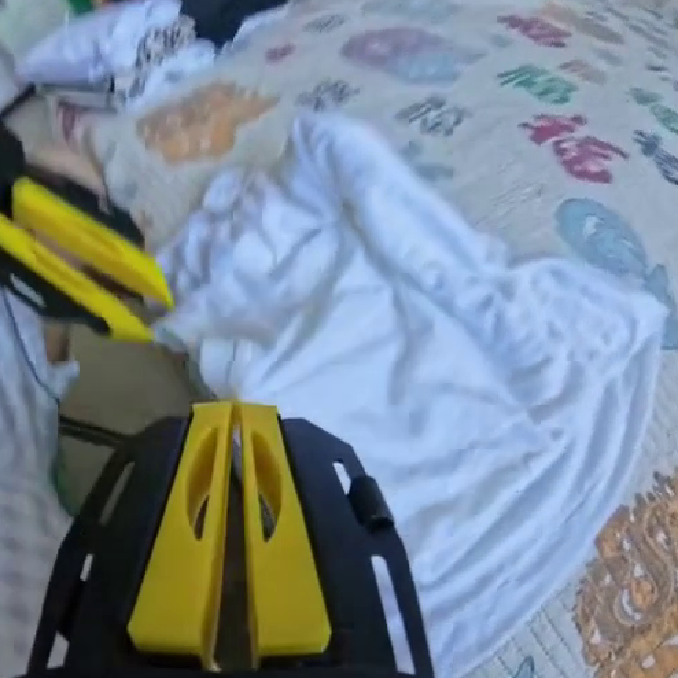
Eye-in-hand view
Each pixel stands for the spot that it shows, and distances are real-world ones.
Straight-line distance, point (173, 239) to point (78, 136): 34.9cm.
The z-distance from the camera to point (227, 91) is 46.3cm.
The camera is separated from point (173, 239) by 34.7cm.
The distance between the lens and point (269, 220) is 33.3cm.
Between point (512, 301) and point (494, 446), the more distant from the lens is point (512, 301).
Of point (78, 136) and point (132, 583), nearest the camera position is point (132, 583).
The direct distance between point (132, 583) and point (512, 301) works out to 29.1cm.
